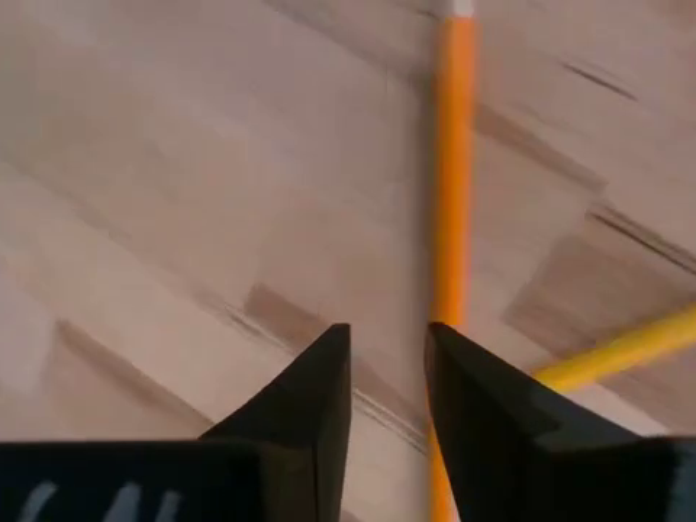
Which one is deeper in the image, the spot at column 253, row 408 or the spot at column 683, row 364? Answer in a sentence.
When the spot at column 683, row 364 and the spot at column 253, row 408 are compared by camera distance, the farther is the spot at column 683, row 364.
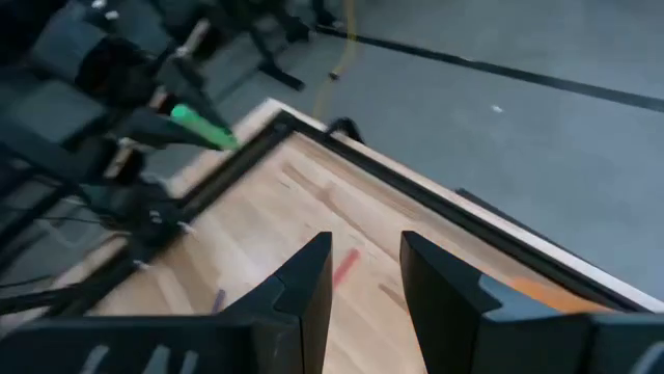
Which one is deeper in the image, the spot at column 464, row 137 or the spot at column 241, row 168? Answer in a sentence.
When the spot at column 241, row 168 and the spot at column 464, row 137 are compared by camera distance, the farther is the spot at column 464, row 137.
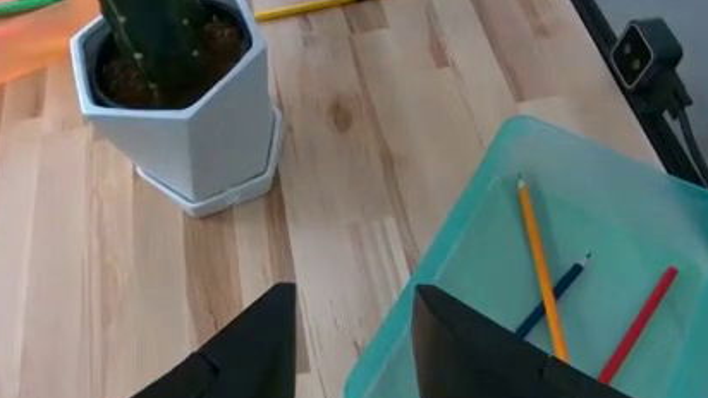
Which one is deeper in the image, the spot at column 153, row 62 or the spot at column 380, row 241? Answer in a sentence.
When the spot at column 380, row 241 and the spot at column 153, row 62 are compared by camera distance, the farther is the spot at column 380, row 241.
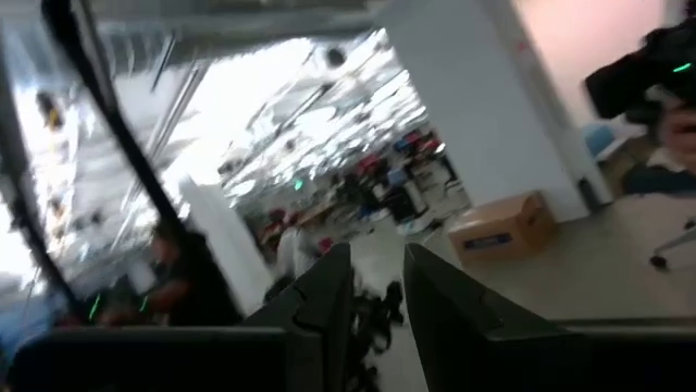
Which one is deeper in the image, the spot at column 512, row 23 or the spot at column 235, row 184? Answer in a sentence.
When the spot at column 235, row 184 and the spot at column 512, row 23 are compared by camera distance, the farther is the spot at column 235, row 184.
